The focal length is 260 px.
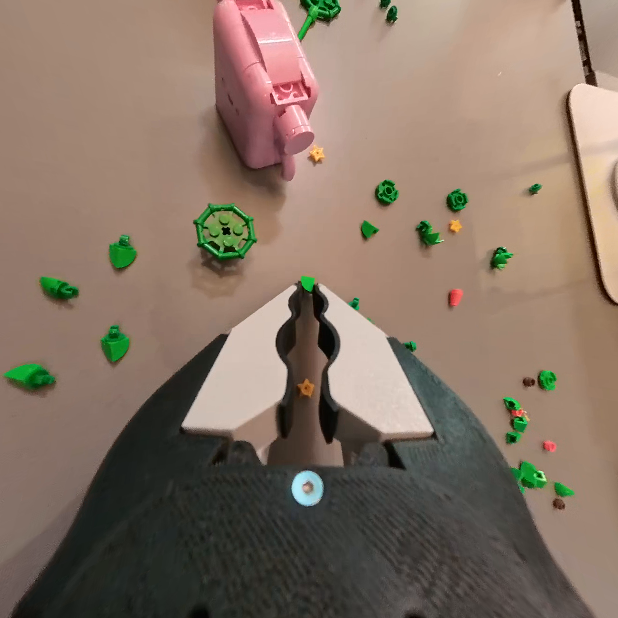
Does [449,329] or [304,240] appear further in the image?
[449,329]

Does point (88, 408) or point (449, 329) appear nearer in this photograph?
point (88, 408)

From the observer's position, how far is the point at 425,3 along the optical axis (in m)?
0.209

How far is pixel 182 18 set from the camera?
5.83 inches

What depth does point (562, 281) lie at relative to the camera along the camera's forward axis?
23.3 centimetres

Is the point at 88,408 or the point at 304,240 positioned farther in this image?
the point at 304,240

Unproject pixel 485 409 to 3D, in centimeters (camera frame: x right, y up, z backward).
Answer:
(13.1, -7.5, -19.2)

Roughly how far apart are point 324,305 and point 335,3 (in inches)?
8.57

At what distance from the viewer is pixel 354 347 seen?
9.0cm

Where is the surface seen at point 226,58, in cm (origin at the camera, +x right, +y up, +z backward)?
(-3.6, 10.9, -11.3)

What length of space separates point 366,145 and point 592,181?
0.819 ft

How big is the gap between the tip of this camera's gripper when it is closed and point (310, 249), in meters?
0.024

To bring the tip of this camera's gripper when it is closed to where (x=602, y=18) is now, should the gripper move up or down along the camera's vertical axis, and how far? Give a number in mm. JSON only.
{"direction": "up", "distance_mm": 316}

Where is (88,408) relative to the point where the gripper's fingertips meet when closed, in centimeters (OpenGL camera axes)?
(-10.2, -6.1, 3.3)

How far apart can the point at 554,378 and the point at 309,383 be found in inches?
8.29

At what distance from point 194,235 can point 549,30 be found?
1.322 feet

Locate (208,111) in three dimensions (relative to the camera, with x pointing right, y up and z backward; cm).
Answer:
(-5.8, 11.3, -14.8)

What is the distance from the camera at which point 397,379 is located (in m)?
0.078

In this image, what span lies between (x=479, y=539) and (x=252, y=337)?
7.5cm

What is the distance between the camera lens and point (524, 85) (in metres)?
0.240

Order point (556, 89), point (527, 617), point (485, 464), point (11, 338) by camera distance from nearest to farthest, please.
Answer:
point (527, 617) < point (485, 464) < point (11, 338) < point (556, 89)

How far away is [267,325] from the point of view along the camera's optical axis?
9.9cm

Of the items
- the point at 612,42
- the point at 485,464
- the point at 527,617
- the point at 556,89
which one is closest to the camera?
the point at 527,617

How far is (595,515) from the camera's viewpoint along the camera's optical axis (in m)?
0.219

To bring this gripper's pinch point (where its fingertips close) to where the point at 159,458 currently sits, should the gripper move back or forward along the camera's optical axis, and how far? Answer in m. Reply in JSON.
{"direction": "back", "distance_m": 0.095}

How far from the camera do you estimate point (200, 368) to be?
3.17 inches

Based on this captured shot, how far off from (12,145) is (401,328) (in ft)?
0.740
